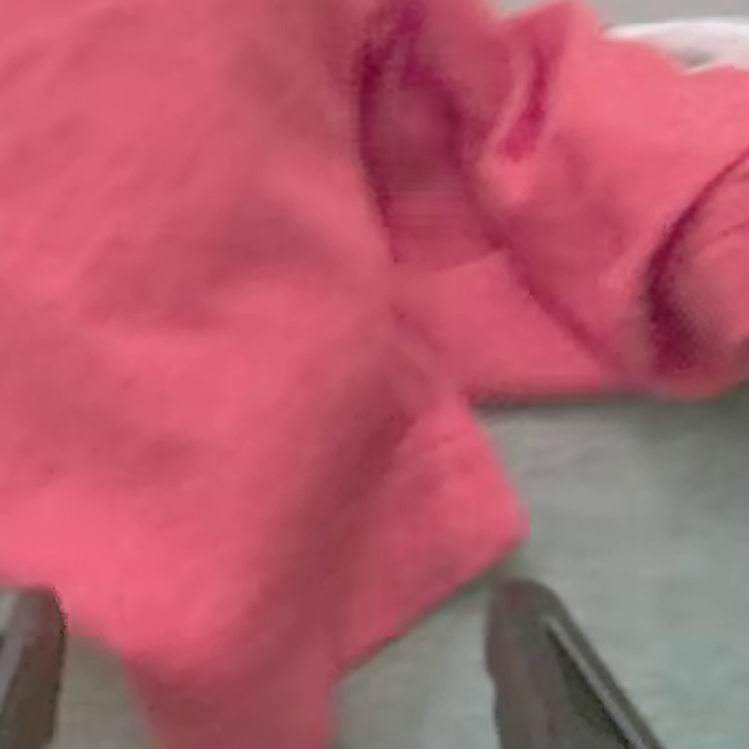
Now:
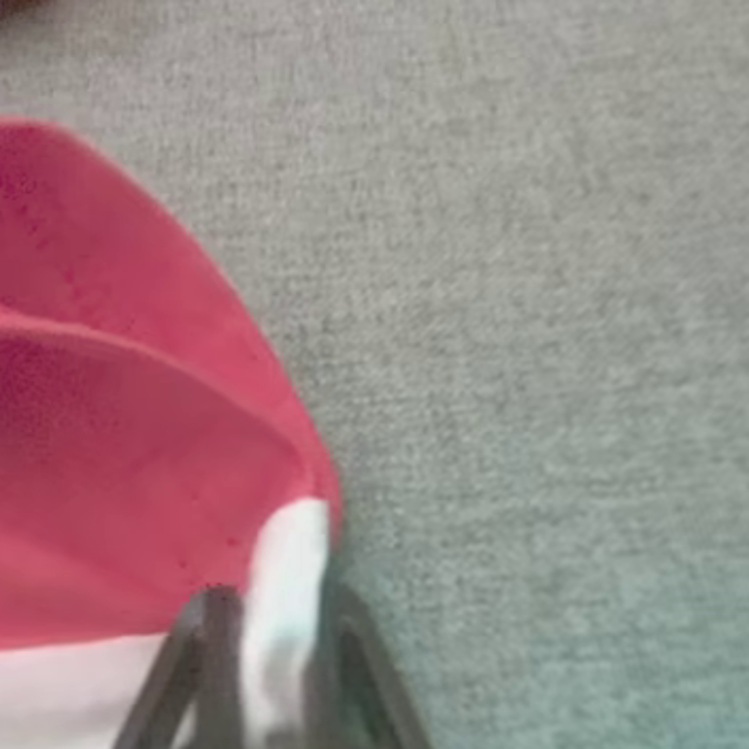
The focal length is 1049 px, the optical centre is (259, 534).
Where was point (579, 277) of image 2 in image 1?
out of view
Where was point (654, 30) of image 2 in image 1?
out of view
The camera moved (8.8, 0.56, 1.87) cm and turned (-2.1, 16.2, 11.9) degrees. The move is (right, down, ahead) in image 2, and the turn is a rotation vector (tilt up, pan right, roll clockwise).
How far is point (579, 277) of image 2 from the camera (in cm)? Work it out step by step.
Match in image 1: out of view, so can't triangulate
Depth by eye ≈ 11.9 cm
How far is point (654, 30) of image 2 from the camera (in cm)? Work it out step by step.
Match in image 1: out of view, so can't triangulate
Depth by eye ≈ 14.5 cm
